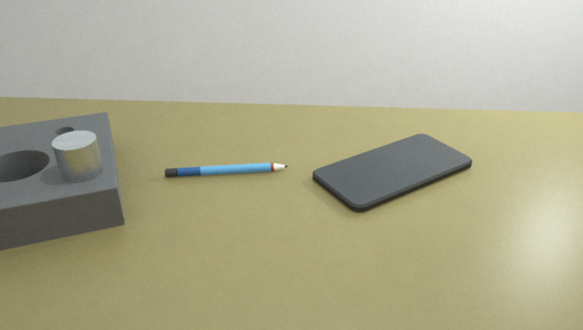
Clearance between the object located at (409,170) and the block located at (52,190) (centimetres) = 17.8
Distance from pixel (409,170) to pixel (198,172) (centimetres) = 20.7
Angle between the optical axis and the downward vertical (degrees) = 59
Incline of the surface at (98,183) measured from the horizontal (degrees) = 0
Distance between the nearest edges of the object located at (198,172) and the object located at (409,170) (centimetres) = 2.8
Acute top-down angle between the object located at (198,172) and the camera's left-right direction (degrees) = 6
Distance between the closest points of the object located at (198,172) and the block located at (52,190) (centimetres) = 4.3
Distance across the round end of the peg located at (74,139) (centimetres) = 3.4
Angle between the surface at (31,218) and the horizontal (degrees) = 90
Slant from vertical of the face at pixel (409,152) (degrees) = 90
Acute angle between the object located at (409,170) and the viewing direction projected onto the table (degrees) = 57
